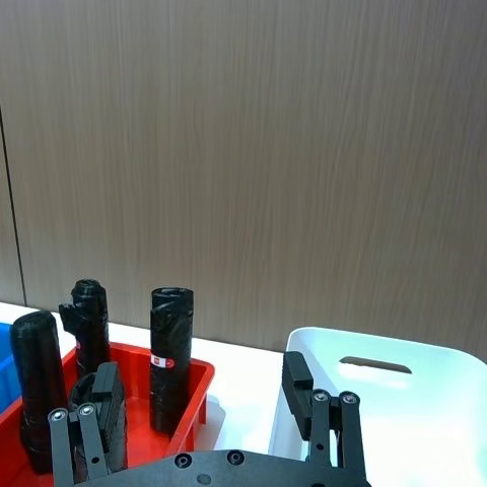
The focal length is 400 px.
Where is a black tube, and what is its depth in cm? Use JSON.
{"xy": [32, 334], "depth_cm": 35.5}
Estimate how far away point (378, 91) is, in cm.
47.3
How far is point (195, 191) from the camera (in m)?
0.581
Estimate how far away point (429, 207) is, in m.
0.495
